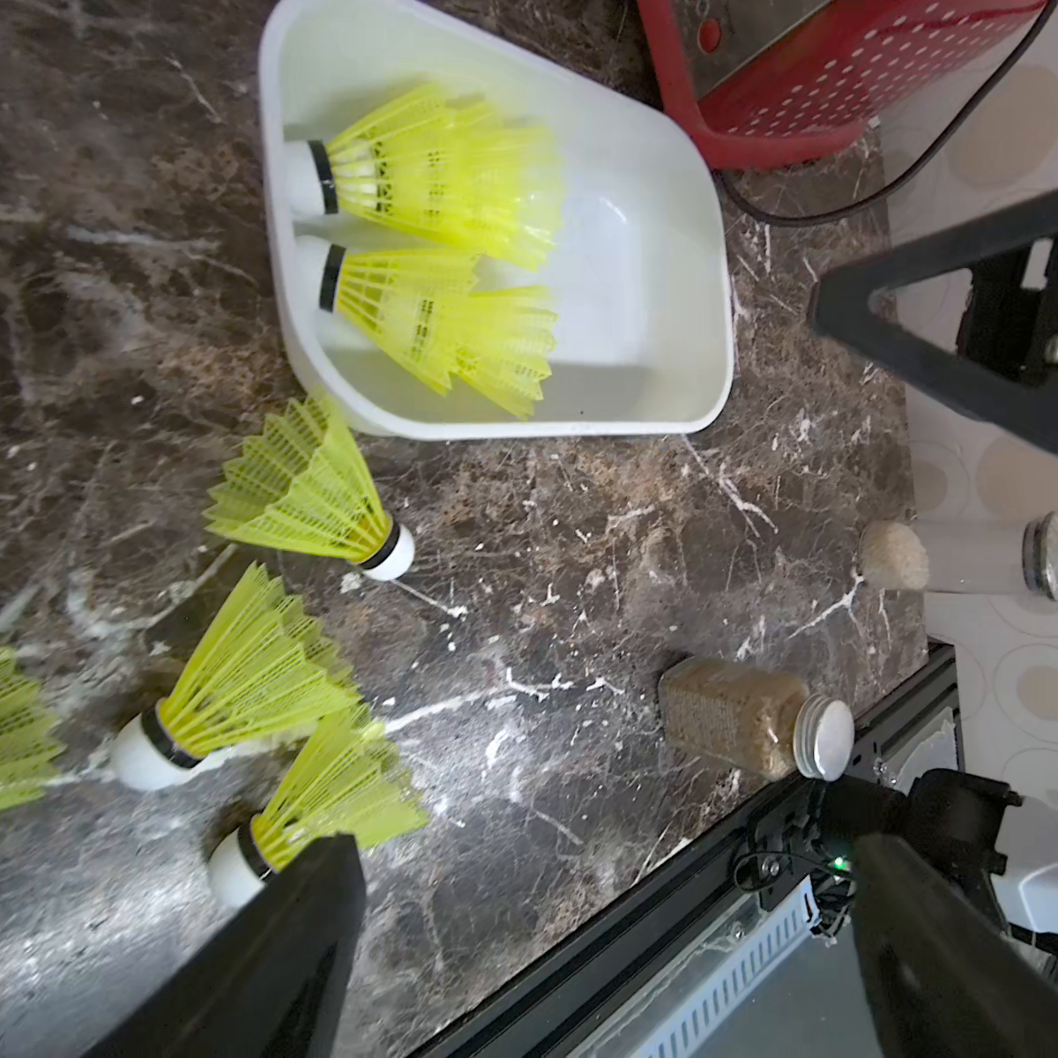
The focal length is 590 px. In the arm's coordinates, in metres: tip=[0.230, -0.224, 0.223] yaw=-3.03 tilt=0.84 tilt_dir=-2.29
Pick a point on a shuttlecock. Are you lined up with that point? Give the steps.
Shuttlecock: at (268, 677)
Where the gripper would land if lowered vertically: (326, 697)
Error right in the image ≈ -0.019 m
Error up in the image ≈ 0.009 m
Image right, in the arm's axes = (cos(yaw), sin(yaw)) = (cos(-3.03), sin(-3.03)) = (-0.994, -0.111)
Image up, in the arm's axes = (-sin(yaw), cos(yaw)) = (0.111, -0.994)
Move = error right × image right + error up × image up = -0.019 × (-0.994, -0.111) + 0.009 × (0.111, -0.994) = (0.020, -0.007) m
Goal = tip + move = (0.230, -0.224) + (0.020, -0.007) = (0.250, -0.231) m
Length of the move = √(0.020² + (-0.007)²) = 0.021 m
Lined up (within 0.02 m)? 0.021 ≥ 0.02, so no
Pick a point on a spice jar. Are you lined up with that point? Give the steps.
Spice jar: at (738, 714)
Where the gripper would land if lowered vertically: (326, 697)
Error right in the image ≈ 0.223 m
Error up in the image ≈ -0.037 m
Image right, in the arm's axes = (cos(yaw), sin(yaw)) = (cos(-3.03), sin(-3.03)) = (-0.994, -0.111)
Image up, in the arm's axes = (-sin(yaw), cos(yaw)) = (0.111, -0.994)
Move = error right × image right + error up × image up = 0.223 × (-0.994, -0.111) + (-0.037) × (0.111, -0.994) = (-0.226, 0.012) m
Goal = tip + move = (0.230, -0.224) + (-0.226, 0.012) = (0.004, -0.212) m
Length of the move = √((-0.226)² + 0.012²) = 0.226 m
Lined up (within 0.02 m)? 0.226 ≥ 0.02, so no
